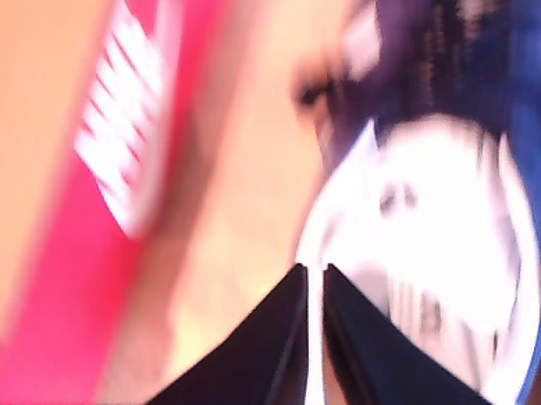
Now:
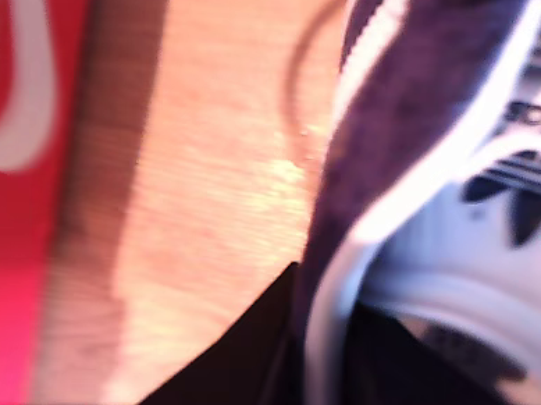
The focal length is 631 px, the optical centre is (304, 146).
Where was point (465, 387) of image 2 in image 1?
on the gripper
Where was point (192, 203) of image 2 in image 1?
[222, 255]
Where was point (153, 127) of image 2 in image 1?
[203, 206]
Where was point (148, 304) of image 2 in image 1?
[185, 327]
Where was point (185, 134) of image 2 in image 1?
[222, 210]
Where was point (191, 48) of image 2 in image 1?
[231, 158]
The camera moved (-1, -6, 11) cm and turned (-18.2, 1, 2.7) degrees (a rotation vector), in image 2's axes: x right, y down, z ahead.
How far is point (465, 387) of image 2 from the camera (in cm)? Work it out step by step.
Same point in image 1: it moves with the camera, so can't triangulate
Depth by eye: about 8.4 cm
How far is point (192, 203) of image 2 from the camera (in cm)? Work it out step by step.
Same point in image 1: (222, 255)
Lens distortion: small
Corrected for the turn = (222, 255) rotated by (18.2, -1, -2.7) degrees = (212, 57)
Disparity in y = 57 - 203 = -146 px
Pixels from centre = 57 - 146 = -89 px
Depth = (focal length * move down - pixels from centre * move ahead) / disparity = (631 * (-6) - (-89) * 11) / (-146) = (-3786 - (-979)) / (-146) = -2807 / (-146) = 19.2 cm
